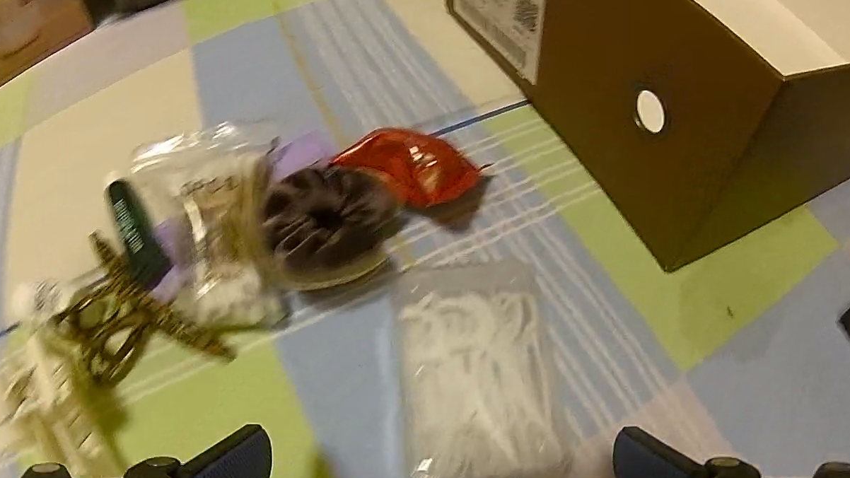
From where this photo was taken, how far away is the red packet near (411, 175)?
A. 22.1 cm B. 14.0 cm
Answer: A
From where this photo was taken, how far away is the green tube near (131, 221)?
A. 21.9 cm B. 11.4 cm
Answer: A
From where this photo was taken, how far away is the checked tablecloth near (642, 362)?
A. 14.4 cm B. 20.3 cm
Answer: B
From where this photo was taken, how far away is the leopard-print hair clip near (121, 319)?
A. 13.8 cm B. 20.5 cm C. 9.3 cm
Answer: B
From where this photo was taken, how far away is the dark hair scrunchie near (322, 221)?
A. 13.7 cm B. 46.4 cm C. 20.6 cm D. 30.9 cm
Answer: C
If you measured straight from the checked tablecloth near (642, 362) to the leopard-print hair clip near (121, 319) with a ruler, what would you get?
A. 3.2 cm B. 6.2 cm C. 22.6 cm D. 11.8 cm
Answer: C
